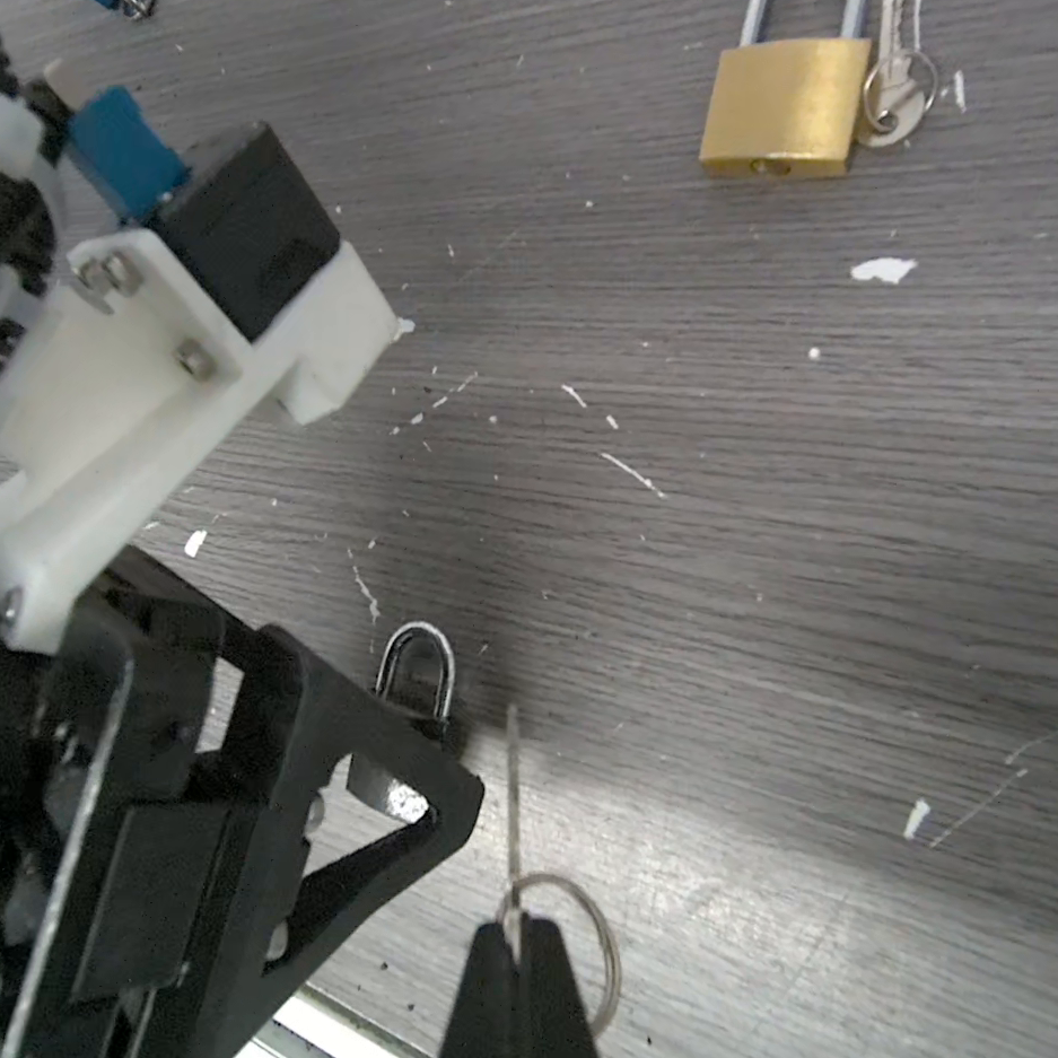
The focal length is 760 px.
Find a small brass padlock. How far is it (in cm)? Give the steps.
Pixel: (787, 92)
Opposite edges: (732, 49), (865, 79)
Size in pixels = √((865 - 732)² + (79 - 49)²) = 136 px
True size ≈ 3.3 cm
Depth = focal length · true size / size in pixels = 760 · 3.3 / 136 = 18.4 cm
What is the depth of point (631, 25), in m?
0.21
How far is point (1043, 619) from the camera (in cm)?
15.6
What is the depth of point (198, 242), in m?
0.13
